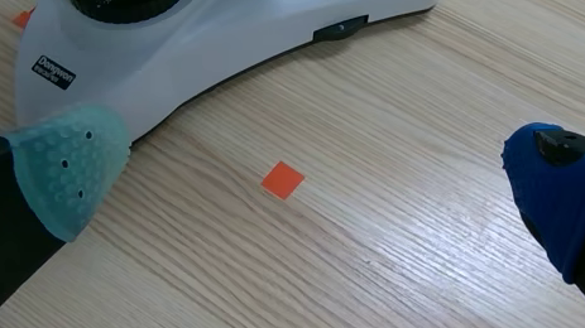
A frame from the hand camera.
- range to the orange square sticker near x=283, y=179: 29.9 cm
